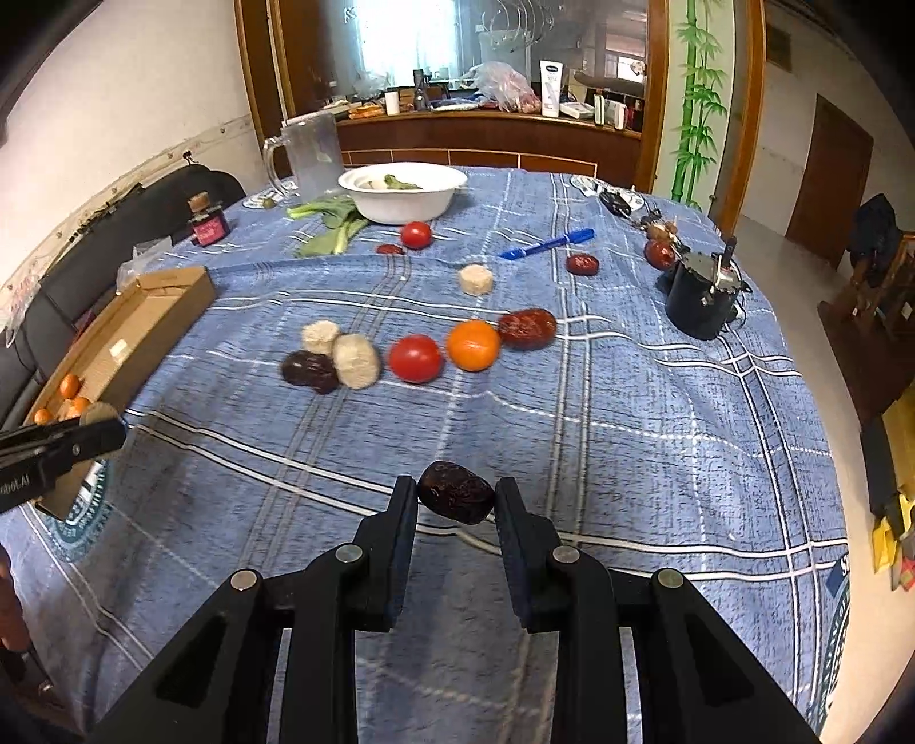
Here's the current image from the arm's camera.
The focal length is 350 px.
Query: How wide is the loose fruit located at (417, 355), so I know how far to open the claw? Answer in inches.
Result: about 1.3 in
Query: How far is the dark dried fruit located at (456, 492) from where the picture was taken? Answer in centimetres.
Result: about 11.4 cm
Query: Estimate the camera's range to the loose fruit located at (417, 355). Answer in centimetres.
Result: about 20.6 cm
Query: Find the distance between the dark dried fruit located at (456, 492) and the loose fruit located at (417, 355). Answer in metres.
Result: about 0.110 m
